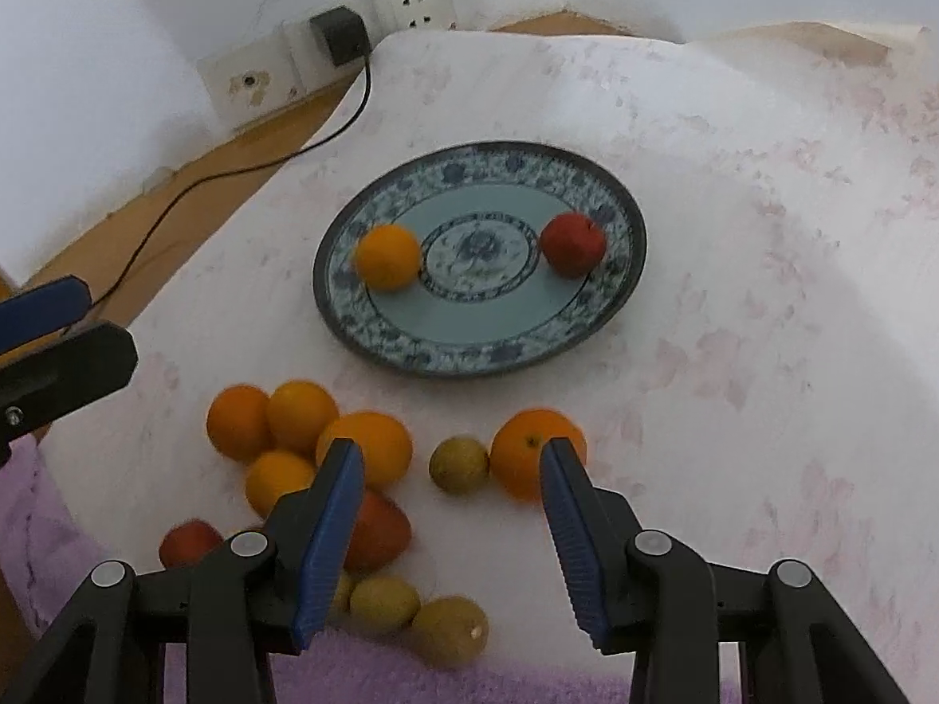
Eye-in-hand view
[request] Would the red fruit at pixel (571,244) slide through a gap that the plate at pixel (478,348) only barely fits through?
[reply] yes
[request] Which would need a bigger patch of clear table to be put down, the plate at pixel (478,348) or the small greenish fruit at pixel (458,463)?
[reply] the plate
[request] After exchanging the two side halves of this picture, would the right half contain the part of the white cloth at pixel (813,284)?
[reply] no
